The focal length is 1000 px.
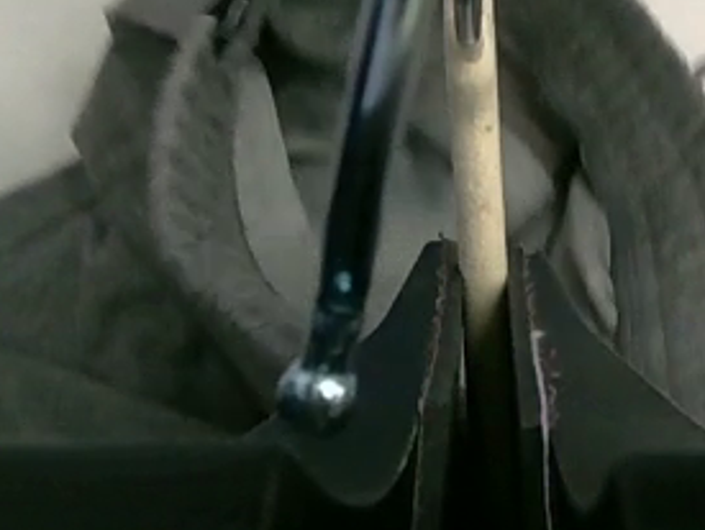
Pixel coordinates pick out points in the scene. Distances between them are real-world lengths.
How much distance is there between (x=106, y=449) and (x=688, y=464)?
2.3 cm

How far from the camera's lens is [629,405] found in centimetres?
8.7

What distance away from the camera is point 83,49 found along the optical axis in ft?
1.388

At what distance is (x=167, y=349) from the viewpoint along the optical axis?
366 mm

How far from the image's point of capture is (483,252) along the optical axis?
12.0 cm

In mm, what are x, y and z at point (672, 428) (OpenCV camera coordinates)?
(27, 14, 82)

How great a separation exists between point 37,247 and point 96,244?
0.021 m

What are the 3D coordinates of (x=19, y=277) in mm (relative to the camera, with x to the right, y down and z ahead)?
(-116, 3, 377)

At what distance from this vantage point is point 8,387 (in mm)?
349

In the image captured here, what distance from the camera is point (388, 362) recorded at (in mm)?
101

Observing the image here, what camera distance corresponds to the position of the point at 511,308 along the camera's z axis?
0.113 metres

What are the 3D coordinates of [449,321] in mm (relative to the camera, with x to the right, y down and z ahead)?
(11, 6, 116)

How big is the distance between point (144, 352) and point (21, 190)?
0.266 ft

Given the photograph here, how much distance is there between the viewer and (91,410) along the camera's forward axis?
348 mm

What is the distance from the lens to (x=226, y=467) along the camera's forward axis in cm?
4.3
